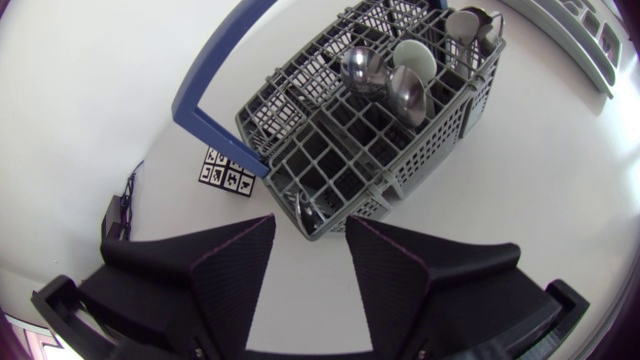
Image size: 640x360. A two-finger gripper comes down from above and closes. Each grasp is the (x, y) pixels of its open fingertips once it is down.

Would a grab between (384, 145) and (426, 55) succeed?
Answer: Yes

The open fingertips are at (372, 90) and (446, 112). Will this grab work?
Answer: Yes

